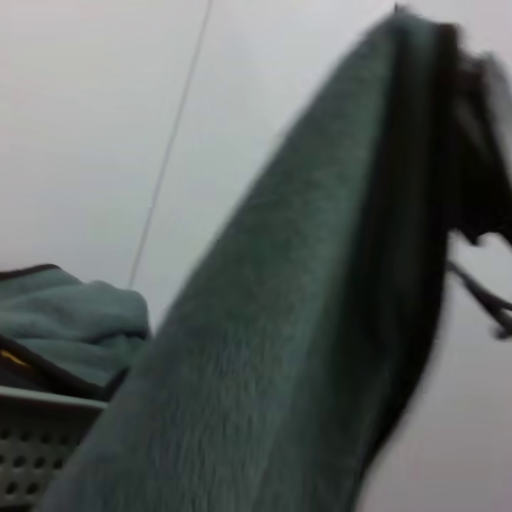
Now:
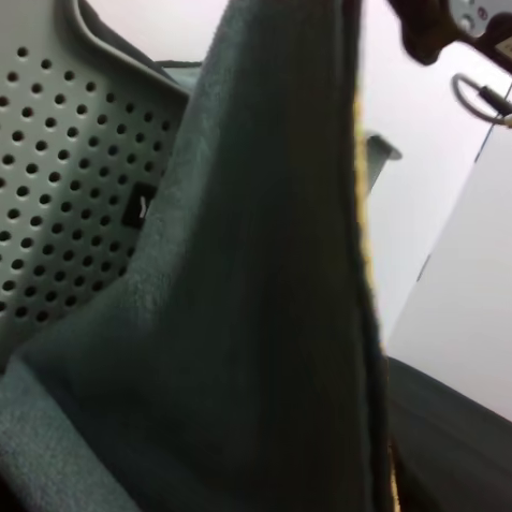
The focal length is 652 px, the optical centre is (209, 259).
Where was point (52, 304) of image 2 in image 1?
out of view
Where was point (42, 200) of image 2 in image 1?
out of view
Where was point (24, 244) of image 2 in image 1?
out of view
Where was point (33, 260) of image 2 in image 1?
out of view
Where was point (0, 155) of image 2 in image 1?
out of view
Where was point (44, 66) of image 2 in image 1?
out of view
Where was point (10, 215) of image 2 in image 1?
out of view
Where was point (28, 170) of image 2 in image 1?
out of view
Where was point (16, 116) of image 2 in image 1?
out of view
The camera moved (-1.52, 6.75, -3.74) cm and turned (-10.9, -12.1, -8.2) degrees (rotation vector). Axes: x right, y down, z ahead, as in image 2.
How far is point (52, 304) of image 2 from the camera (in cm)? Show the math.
In image 1: out of view, so can't triangulate
Depth ≈ 29.8 cm
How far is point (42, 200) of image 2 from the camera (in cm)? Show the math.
In image 1: out of view, so can't triangulate
Depth ≈ 27.9 cm
